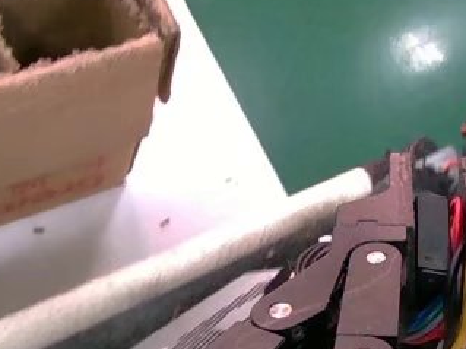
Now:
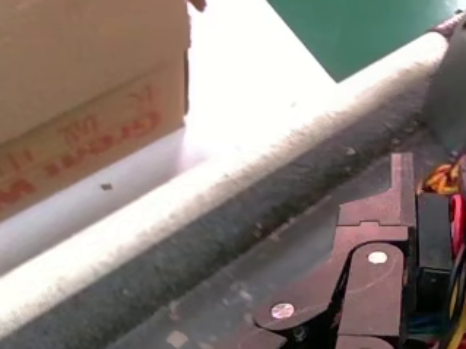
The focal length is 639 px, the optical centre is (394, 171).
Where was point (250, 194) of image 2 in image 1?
[175, 292]
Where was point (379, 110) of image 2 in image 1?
[301, 229]
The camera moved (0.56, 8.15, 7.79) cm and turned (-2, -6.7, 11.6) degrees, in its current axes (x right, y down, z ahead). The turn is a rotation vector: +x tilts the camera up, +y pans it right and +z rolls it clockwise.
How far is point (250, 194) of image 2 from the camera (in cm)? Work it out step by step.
In image 1: (175, 292)
Lens distortion: small
Without the rotation = (175, 292) rotated by (2, 6.7, -11.6) degrees = (282, 298)
Parallax in y = 298 − 194 = 104 px
Pixels from centre = 298 − 171 = 127 px
Depth = (focal length × move down − pixels from centre × move ahead) ÷ parallax = (639 × 8.15 − 127 × 7.79) ÷ 104 = (5207.85 − 989.33) ÷ 104 = 4218.52 ÷ 104 = 40.6 cm
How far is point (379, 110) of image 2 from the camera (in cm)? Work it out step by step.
In image 1: (301, 229)
Lens distortion: small
Without the rotation = (301, 229) rotated by (2, 6.7, -11.6) degrees = (387, 216)
Parallax in y = 216 − 110 = 106 px
Pixels from centre = 216 − 171 = 45 px
Depth = (focal length × move down − pixels from centre × move ahead) ÷ parallax = (639 × 8.15 − 45 × 7.79) ÷ 106 = (5207.85 − 350.55) ÷ 106 = 4857.3 ÷ 106 = 45.8 cm
